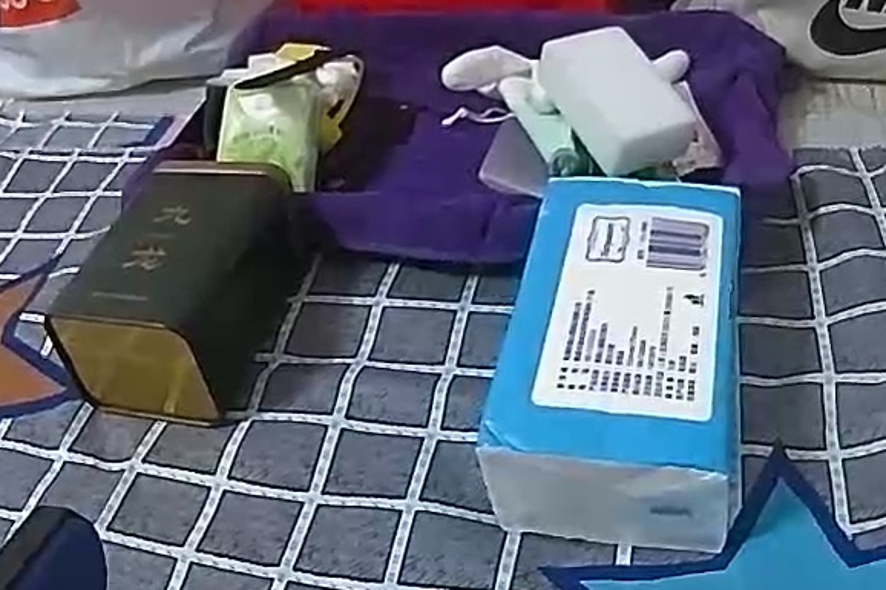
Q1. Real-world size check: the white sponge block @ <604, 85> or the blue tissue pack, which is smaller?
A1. the white sponge block

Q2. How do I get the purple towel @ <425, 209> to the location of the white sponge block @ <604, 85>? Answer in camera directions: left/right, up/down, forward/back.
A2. right 3.5 inches, then up 2.6 inches, then forward 1.0 inches

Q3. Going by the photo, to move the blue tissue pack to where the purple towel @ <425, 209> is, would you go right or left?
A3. left

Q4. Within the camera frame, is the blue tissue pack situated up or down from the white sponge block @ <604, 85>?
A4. down

